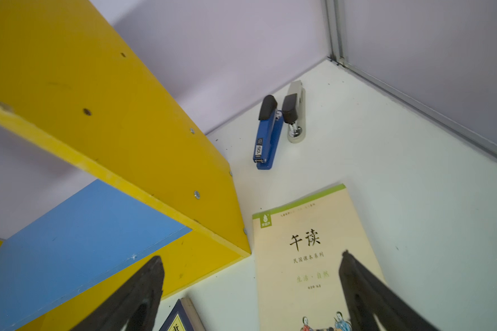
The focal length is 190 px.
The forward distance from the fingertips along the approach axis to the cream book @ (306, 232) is fifteen centimetres.
